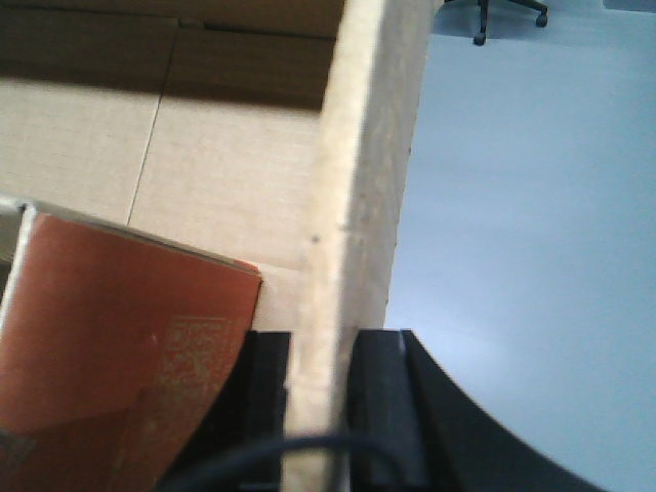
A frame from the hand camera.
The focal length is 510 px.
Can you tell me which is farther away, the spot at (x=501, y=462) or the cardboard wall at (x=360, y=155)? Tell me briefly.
The cardboard wall at (x=360, y=155) is more distant.
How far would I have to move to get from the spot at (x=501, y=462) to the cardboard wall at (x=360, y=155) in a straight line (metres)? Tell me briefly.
About 0.058m apart.
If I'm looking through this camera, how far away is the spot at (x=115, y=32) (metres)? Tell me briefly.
Depth: 0.331m.
